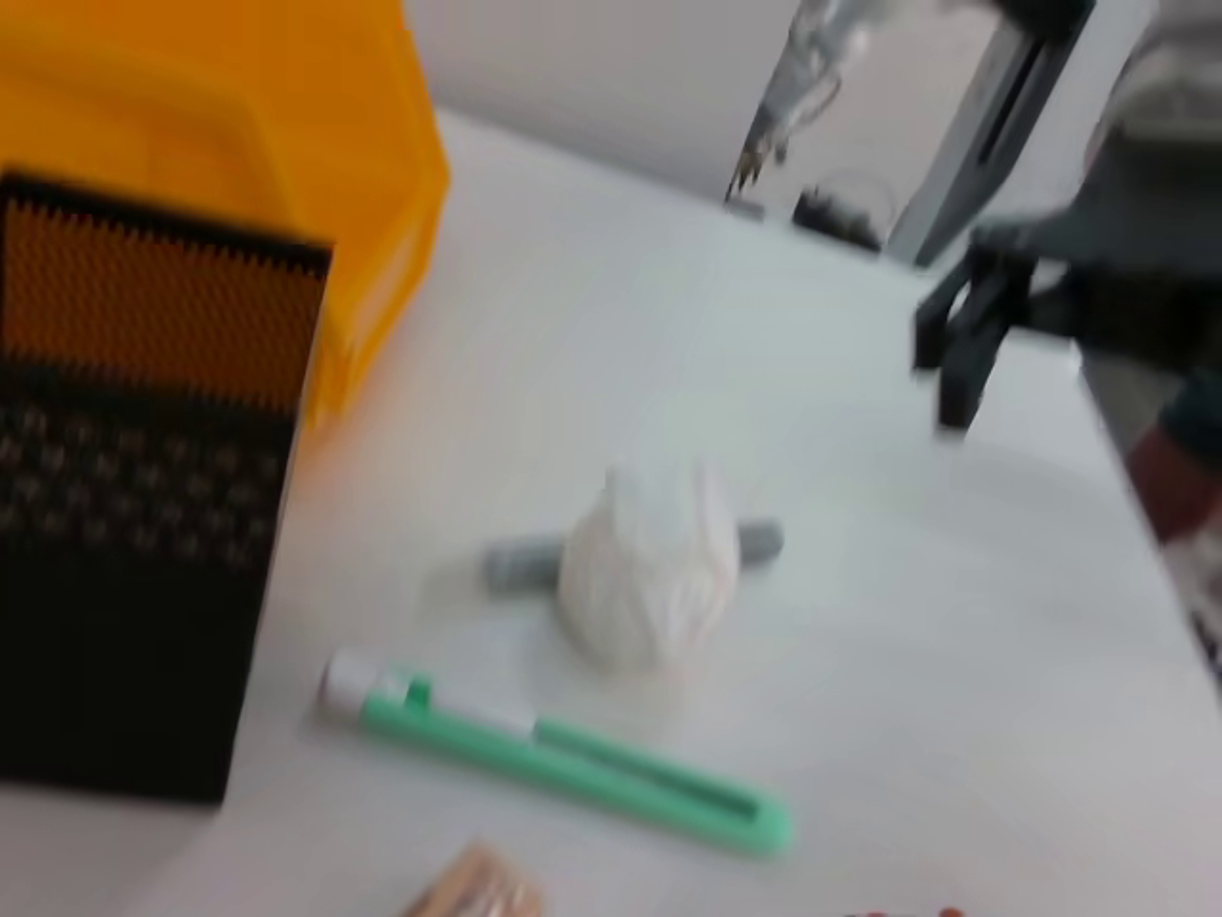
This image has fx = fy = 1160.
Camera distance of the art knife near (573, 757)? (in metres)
0.301
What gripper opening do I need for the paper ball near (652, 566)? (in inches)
2.0
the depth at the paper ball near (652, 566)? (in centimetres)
31.7
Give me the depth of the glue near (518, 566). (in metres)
0.354
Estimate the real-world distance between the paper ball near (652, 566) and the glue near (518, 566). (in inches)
2.1
